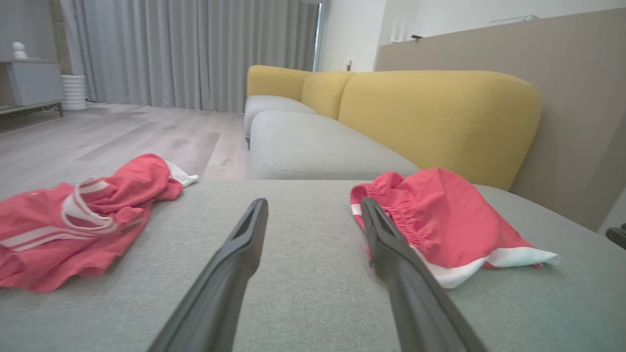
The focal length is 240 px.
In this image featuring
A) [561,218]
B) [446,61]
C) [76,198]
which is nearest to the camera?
[76,198]

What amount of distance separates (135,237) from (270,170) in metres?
0.438

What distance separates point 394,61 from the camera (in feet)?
5.307

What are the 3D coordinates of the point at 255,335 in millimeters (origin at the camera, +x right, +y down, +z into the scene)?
(-46, 119, 188)

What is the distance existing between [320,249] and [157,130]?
231.1cm

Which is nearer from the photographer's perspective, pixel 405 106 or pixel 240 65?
pixel 405 106

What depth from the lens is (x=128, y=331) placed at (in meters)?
0.176

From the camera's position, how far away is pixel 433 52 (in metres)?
1.275

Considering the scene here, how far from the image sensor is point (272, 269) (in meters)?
0.249

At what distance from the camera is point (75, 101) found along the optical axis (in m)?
2.314

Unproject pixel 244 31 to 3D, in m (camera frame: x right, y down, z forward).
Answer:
(-0.893, -2.043, 3.084)

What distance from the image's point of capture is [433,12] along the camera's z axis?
5.269 feet

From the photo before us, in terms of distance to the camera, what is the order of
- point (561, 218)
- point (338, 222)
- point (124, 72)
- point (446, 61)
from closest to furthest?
point (338, 222) → point (561, 218) → point (446, 61) → point (124, 72)

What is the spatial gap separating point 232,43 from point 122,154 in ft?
7.673

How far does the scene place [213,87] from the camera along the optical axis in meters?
3.244

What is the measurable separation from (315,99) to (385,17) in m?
0.830

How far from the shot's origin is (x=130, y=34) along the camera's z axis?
2.784m

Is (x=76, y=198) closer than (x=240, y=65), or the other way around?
(x=76, y=198)

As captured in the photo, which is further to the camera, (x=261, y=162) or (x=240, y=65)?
(x=240, y=65)

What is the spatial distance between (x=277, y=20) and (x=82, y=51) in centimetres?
240.1

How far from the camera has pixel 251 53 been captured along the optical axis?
10.525 feet

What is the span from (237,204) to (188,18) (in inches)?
140.83

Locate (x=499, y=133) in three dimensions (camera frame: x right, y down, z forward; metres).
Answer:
(0.582, -0.167, 0.731)
